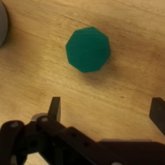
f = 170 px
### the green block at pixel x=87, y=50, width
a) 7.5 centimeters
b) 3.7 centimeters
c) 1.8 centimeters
b

